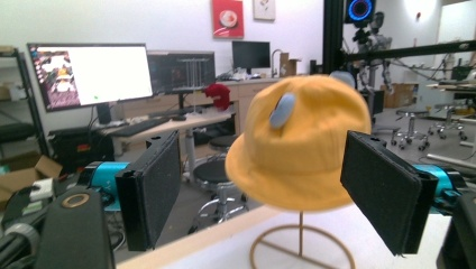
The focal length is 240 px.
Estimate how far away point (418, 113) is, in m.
2.667
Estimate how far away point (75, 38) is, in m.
2.446
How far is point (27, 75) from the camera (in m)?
2.249
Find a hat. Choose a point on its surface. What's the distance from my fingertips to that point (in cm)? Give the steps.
Where the fingertips would meet: pixel (258, 150), depth ≈ 11.4 cm
Hat: pixel (283, 164), depth ≈ 27.6 cm
Forward = object depth - fingertip depth = 27.6 - 11.4 = 16.2 cm
Right of the fingertips ≈ 4.2 cm
Down from the fingertips ≈ 2.6 cm
Distance = √(forward² + right² + down²) = √(16.2² + 4.2² + 2.6²) = 16.9 cm
